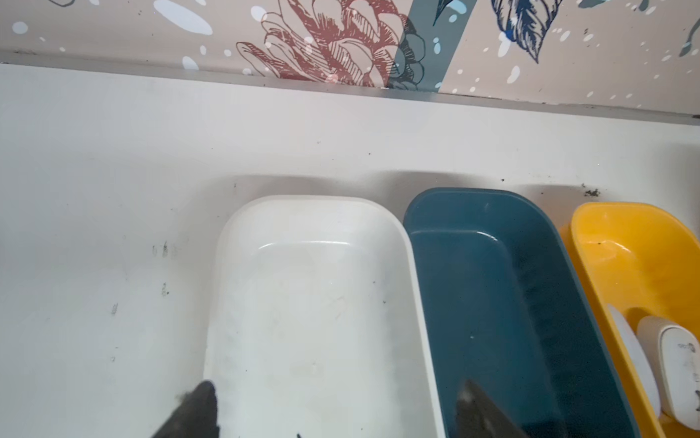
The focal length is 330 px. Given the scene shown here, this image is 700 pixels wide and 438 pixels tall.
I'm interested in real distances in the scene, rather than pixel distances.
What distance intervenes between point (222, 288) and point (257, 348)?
0.224ft

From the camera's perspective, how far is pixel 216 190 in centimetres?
35.3

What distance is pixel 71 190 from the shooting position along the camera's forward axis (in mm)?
317

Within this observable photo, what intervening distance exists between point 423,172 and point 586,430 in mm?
280

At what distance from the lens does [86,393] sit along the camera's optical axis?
25.4 centimetres

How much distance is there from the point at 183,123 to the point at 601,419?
488mm

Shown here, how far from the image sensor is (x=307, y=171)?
1.279ft

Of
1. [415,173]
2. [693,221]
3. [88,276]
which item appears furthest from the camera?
[693,221]

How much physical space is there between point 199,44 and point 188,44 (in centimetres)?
1.4

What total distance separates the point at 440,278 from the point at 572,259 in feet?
0.428

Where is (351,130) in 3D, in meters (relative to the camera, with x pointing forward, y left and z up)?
(0.434, -0.002, 0.109)

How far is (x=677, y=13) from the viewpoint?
1.577ft

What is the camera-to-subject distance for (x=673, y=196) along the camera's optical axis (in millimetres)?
517

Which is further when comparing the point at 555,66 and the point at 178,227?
the point at 555,66

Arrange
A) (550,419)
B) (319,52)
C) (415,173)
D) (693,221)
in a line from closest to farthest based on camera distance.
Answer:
(550,419) < (415,173) < (319,52) < (693,221)

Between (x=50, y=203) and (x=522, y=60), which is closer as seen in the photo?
(x=50, y=203)

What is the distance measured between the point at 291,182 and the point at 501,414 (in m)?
0.324

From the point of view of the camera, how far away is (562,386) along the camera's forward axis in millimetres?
328

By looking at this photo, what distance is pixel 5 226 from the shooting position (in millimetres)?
290

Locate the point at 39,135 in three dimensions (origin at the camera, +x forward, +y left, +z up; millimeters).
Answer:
(334, 327, 82)

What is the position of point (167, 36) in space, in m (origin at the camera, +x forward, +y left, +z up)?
(0.405, 0.232, 0.217)

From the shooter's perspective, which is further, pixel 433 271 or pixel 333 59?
pixel 333 59

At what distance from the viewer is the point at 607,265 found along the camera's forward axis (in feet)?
1.395
